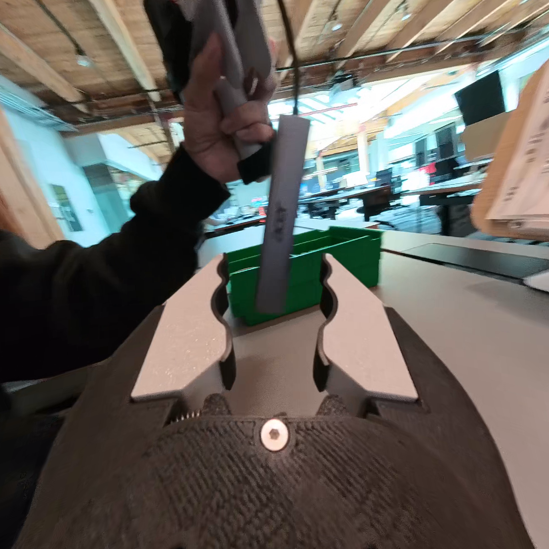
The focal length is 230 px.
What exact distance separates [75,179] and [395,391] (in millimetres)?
5982

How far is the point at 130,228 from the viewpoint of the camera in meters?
0.28

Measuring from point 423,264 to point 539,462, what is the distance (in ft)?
1.30

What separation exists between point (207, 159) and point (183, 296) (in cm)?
19.9

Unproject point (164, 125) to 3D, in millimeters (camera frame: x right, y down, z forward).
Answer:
(-2187, -2963, 4594)

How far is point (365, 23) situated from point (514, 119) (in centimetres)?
542.1

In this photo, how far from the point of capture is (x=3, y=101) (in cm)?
311.2

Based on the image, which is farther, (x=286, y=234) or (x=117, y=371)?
(x=286, y=234)

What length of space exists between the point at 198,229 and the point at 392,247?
55.1 centimetres

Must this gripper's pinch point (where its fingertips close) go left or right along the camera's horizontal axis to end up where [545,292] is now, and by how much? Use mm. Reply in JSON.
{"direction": "right", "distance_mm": 367}

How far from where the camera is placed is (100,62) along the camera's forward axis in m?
3.49

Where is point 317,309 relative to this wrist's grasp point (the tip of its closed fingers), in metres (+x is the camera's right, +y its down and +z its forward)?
(0.076, 0.076, 0.250)

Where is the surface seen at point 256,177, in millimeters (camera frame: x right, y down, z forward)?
(-19, -100, 237)

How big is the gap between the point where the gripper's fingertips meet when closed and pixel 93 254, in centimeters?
26.4

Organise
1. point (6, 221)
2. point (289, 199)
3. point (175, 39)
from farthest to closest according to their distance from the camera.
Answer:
point (6, 221) → point (175, 39) → point (289, 199)

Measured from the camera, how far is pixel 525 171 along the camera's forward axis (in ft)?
0.95

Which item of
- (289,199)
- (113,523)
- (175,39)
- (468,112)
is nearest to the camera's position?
(113,523)

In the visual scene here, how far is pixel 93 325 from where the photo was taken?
29.0cm

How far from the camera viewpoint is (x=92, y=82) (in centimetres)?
388.5

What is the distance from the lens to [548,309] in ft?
0.91

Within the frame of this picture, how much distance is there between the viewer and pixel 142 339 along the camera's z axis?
76mm

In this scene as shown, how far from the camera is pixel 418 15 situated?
13.692 feet

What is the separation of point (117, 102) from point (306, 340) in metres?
6.01

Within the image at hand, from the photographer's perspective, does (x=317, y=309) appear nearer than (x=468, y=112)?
Yes

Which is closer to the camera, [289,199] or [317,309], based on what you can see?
[289,199]

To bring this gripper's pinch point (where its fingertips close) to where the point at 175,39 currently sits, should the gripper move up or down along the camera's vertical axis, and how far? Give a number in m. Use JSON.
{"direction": "up", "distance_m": 0.162}

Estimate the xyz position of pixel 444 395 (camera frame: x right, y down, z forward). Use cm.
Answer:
(4.5, 3.2, 6.1)
